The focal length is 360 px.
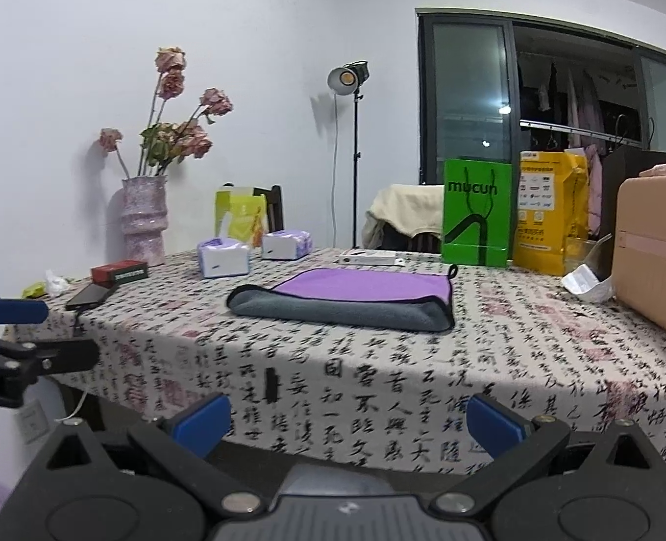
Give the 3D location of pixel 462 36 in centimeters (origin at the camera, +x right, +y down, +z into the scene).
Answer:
(87.8, -170.0, 208.3)

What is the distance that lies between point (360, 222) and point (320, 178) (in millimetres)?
373

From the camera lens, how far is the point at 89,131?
0.746 m

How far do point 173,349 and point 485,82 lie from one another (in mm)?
2550

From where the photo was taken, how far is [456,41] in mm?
2112

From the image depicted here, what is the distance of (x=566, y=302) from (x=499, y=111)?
2.117 meters

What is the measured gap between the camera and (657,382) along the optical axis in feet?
0.795

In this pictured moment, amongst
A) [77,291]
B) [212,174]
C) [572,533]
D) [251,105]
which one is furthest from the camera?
[251,105]

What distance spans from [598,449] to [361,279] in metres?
0.620

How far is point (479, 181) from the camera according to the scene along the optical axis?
0.849 metres

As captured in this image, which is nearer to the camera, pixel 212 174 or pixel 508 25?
pixel 212 174

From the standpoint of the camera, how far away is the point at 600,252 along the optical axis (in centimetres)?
57.3

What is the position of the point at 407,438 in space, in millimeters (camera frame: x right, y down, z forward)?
(73, 165, 326)

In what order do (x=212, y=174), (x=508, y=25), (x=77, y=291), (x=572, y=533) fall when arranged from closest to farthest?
1. (x=572, y=533)
2. (x=77, y=291)
3. (x=212, y=174)
4. (x=508, y=25)

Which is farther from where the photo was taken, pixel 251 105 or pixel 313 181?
pixel 313 181

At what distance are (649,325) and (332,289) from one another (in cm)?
53.0

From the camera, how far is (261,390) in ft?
1.207

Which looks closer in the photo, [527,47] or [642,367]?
[642,367]

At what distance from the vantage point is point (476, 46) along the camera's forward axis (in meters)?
2.071

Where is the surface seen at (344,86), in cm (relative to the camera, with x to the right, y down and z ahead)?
(5.7, -109.5, 197.2)

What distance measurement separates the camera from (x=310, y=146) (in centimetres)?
205.8

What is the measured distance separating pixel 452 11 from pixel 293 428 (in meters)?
2.736

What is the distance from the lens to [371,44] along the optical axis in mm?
2167
